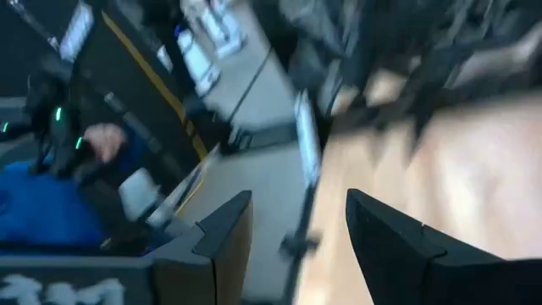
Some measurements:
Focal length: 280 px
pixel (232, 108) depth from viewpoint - 301 centimetres
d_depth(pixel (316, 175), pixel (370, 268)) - 41 centimetres
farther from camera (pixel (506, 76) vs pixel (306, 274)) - pixel (506, 76)
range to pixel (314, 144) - 50 centimetres
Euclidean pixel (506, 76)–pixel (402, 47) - 34 centimetres
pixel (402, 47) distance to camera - 22 centimetres
